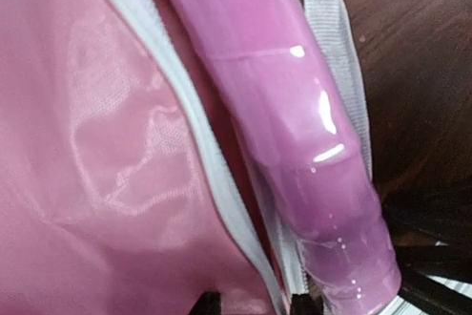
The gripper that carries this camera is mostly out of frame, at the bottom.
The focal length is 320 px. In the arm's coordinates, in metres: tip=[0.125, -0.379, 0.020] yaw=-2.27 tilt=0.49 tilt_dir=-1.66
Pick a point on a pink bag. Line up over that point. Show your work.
Pink bag: at (88, 228)
Spot straight below the gripper: (246, 296)
Gap right in the image: about -0.046 m
Gap up in the image: about 0.030 m
Image right, in the arm's axes = (cos(yaw), sin(yaw)) = (cos(-2.27), sin(-2.27)) = (-0.644, -0.765)
Image up, in the arm's axes = (-sin(yaw), cos(yaw)) = (0.765, -0.644)
Move = gap right * image right + gap up * image up = -0.046 * (-0.644, -0.765) + 0.030 * (0.765, -0.644) = (0.053, 0.016) m
Goal = tip + move = (0.125, -0.379) + (0.053, 0.016) = (0.178, -0.363) m
Distance to move = sqrt(0.053^2 + 0.016^2) = 0.055 m
Lined up before moving (within 0.02 m)? 0.055 >= 0.02, so no
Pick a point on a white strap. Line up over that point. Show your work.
White strap: at (323, 3)
Spot straight below the gripper: (246, 296)
Gap right in the image: about 0.027 m
Gap up in the image: about 0.096 m
Image right, in the arm's axes = (cos(yaw), sin(yaw)) = (cos(-2.27), sin(-2.27)) = (-0.644, -0.765)
Image up, in the arm's axes = (-sin(yaw), cos(yaw)) = (0.765, -0.644)
Move = gap right * image right + gap up * image up = 0.027 * (-0.644, -0.765) + 0.096 * (0.765, -0.644) = (0.056, -0.082) m
Goal = tip + move = (0.125, -0.379) + (0.056, -0.082) = (0.181, -0.461) m
Distance to move = sqrt(0.056^2 + (-0.082)^2) = 0.099 m
Lined up before moving (within 0.02 m)? 0.099 >= 0.02, so no
